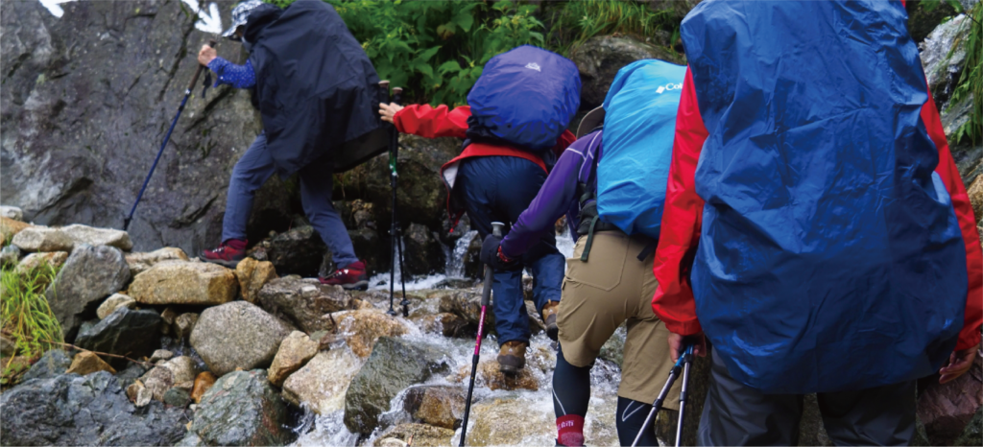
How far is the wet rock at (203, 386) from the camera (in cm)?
569.9
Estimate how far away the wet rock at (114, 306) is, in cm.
601.2
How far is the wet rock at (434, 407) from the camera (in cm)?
439.1
